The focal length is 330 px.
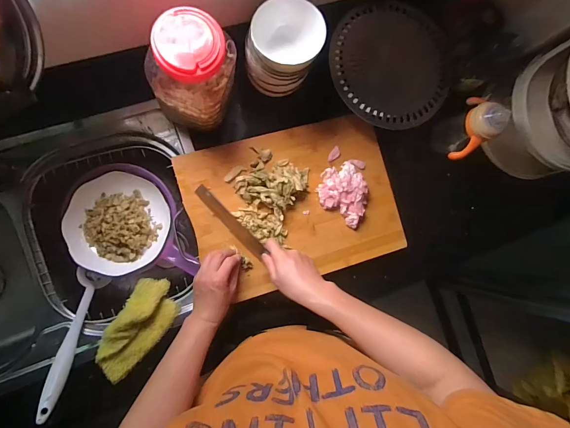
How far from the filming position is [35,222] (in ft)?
1.879

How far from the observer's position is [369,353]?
0.440 meters

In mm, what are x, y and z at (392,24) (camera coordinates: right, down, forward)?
(201, -356, 622)

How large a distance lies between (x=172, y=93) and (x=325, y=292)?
1.302 ft

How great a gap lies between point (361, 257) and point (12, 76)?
2.028ft

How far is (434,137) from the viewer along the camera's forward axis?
0.723 metres

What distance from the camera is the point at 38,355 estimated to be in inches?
22.05

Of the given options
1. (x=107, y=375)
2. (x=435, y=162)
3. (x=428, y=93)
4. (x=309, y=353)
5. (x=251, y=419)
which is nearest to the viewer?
(x=251, y=419)

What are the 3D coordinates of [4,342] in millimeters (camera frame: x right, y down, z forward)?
(-619, 283, 702)

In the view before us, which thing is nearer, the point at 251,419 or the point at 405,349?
the point at 251,419

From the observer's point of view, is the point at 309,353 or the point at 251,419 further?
the point at 309,353

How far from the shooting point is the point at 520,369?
147.5 cm

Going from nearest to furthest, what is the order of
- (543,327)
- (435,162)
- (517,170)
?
(435,162), (517,170), (543,327)

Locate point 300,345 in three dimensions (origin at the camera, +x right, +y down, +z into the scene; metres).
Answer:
(0.021, 0.177, 0.445)

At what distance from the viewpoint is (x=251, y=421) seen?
302mm

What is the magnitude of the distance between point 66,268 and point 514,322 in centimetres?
165.2

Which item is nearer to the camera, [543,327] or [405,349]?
[405,349]

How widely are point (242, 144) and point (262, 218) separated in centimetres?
14.5

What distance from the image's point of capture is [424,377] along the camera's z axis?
403mm

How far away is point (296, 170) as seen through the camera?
61.7 cm

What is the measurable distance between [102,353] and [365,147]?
1.984ft

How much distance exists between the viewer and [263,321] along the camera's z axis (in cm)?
78.6

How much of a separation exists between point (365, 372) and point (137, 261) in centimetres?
45.4
